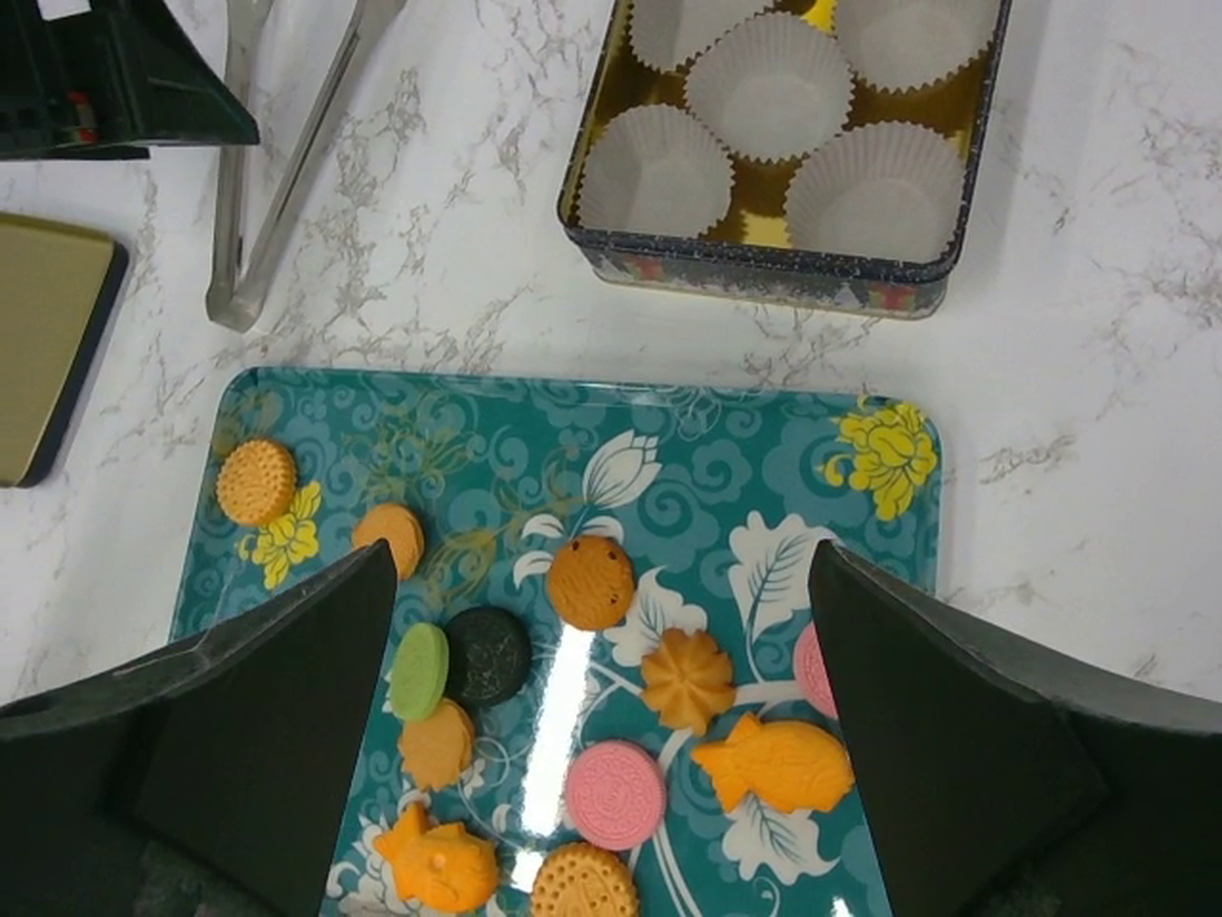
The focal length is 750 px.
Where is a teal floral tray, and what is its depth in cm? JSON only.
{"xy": [718, 488], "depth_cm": 34.0}
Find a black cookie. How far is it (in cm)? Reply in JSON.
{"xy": [489, 640], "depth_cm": 34.4}
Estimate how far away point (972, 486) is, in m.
0.31
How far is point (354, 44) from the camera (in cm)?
44.6
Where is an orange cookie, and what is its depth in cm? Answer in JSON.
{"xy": [592, 587], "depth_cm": 34.1}
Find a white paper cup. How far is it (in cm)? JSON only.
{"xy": [770, 86], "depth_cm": 35.6}
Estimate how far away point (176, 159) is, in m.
0.49
